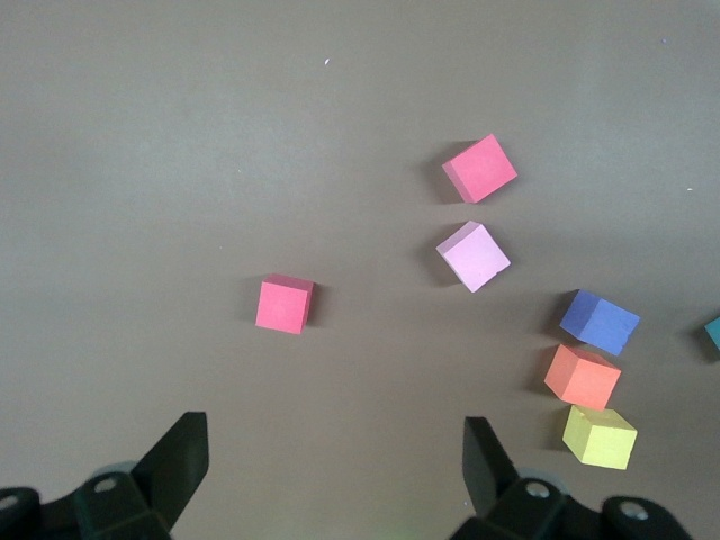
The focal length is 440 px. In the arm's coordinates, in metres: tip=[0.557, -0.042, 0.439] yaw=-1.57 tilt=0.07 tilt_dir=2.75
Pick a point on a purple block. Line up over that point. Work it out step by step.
Purple block: pixel (470, 252)
Going straight down, the gripper lands at: (364, 271)
Gap right in the image ≈ 0.133 m
Gap up in the image ≈ 0.029 m
Image right, in the arm's axes = (cos(yaw), sin(yaw)) = (cos(-1.57), sin(-1.57)) = (0.001, -1.000)
Image up, in the arm's axes = (-sin(yaw), cos(yaw)) = (1.000, 0.001)
Move = gap right * image right + gap up * image up = 0.133 * (0.001, -1.000) + 0.029 * (1.000, 0.001) = (0.029, -0.133) m
Target = tip + move = (0.557, -0.042) + (0.029, -0.133) = (0.586, -0.175) m
Distance to move = sqrt(0.029^2 + (-0.133)^2) = 0.136 m
Lined up already (within 0.02 m)? 0.136 >= 0.02, so no
